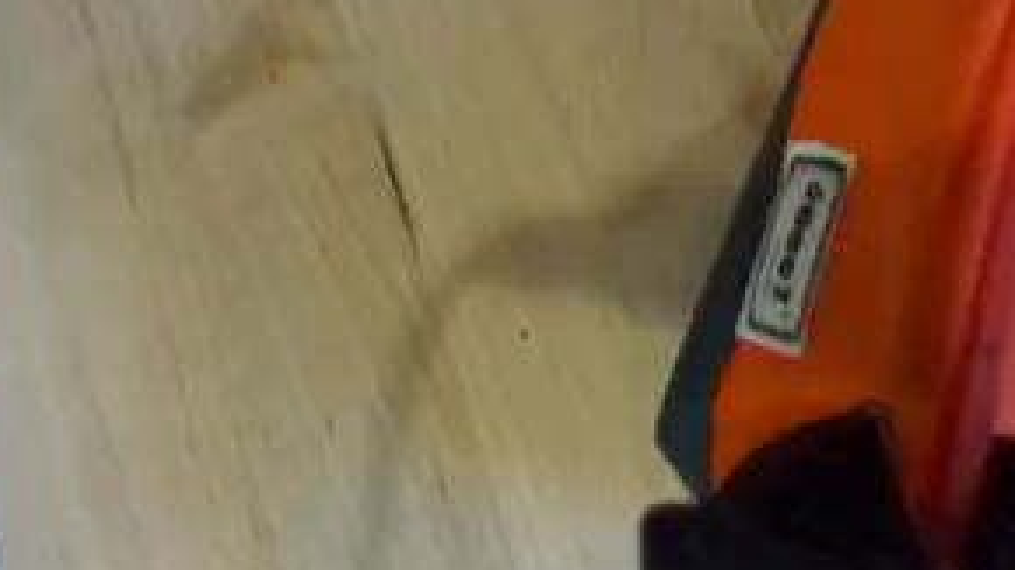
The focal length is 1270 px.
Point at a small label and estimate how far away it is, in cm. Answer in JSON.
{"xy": [806, 246], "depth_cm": 22.3}
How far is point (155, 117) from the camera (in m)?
0.309
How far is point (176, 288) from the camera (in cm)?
30.9
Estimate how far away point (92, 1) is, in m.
0.312
